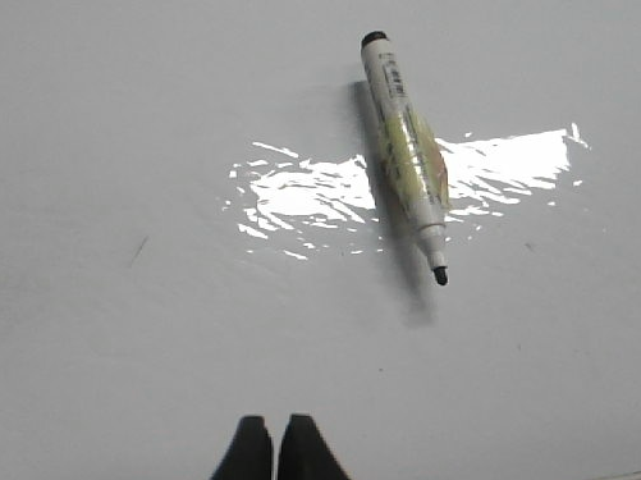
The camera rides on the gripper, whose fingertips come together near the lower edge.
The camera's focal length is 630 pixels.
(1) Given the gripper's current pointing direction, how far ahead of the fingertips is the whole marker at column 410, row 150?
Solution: 0.190 metres
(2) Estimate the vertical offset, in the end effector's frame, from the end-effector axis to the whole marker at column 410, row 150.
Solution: up 0.027 metres
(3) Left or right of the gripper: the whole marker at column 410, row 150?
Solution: right
